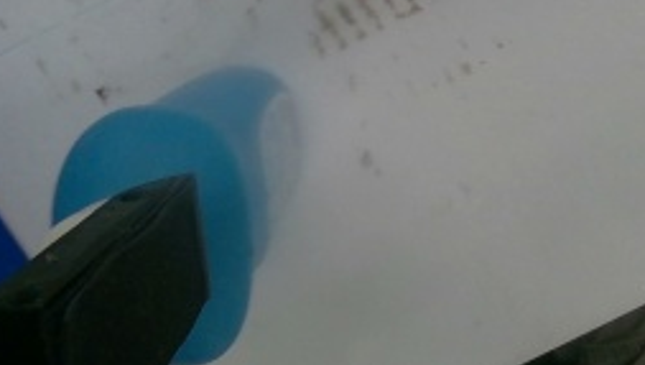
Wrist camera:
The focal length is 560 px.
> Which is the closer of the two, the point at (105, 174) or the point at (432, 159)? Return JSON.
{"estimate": "point at (105, 174)"}
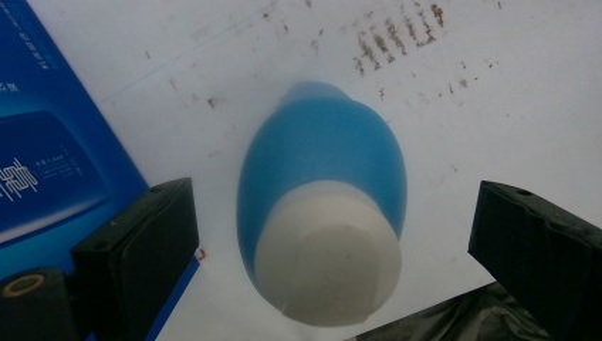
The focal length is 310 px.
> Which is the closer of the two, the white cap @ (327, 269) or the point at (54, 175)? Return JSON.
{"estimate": "white cap @ (327, 269)"}
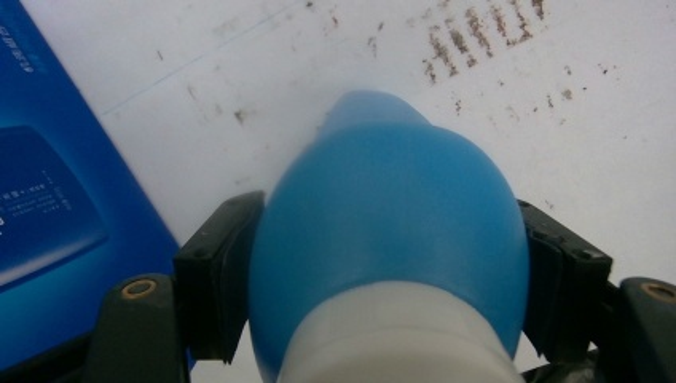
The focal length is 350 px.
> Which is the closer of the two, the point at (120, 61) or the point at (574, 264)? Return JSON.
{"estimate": "point at (574, 264)"}
